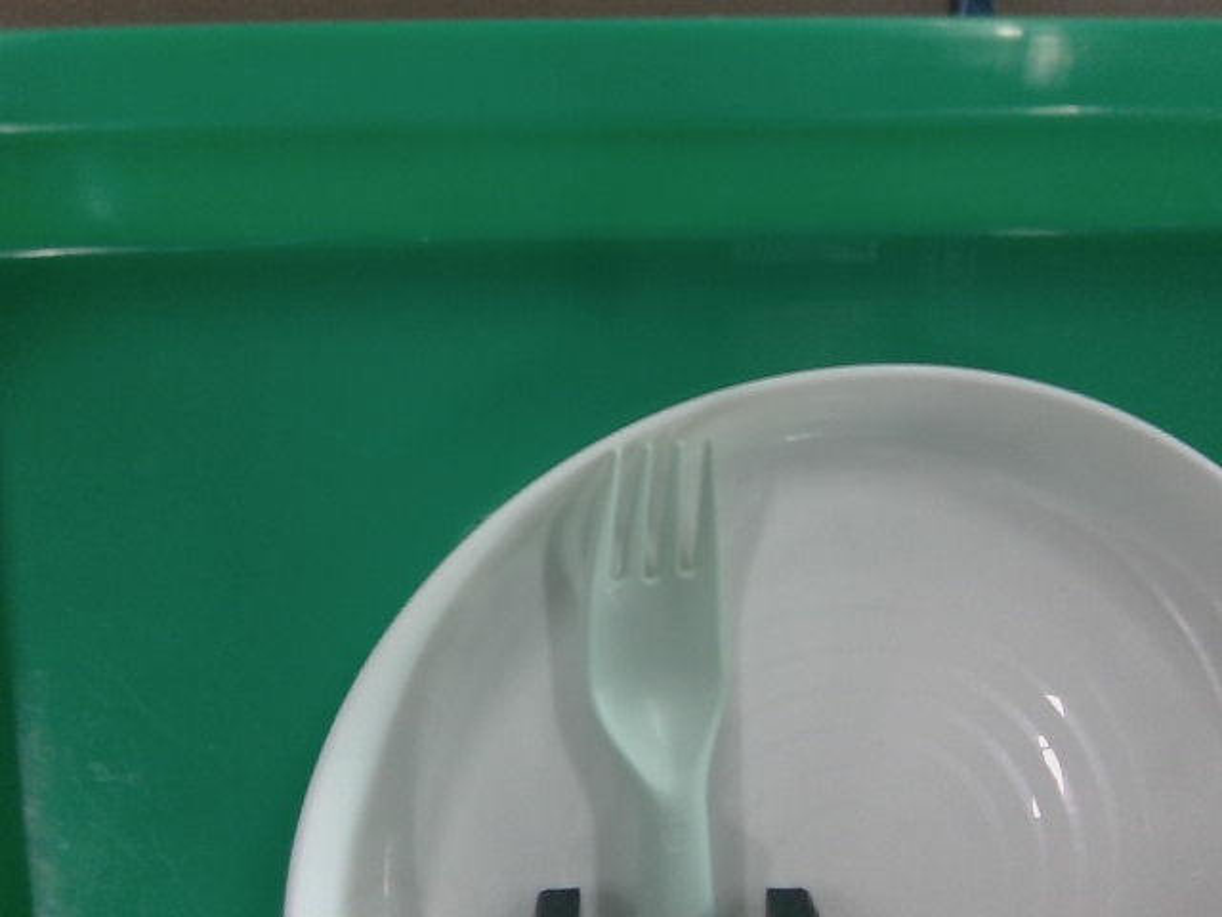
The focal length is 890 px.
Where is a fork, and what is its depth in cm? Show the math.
Position in the image: (659, 663)
Edges: (588, 681), (724, 678)
Apparent span = sqrt((724 - 588)^2 + (681 - 678)^2) = 136 px
Real span: about 2.3 cm
Distance from the camera = focal length * real span / apparent span = 890 * 2.3 / 136 = 15.1 cm
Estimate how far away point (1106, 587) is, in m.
0.15
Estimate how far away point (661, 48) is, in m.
0.12
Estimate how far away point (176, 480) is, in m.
0.15
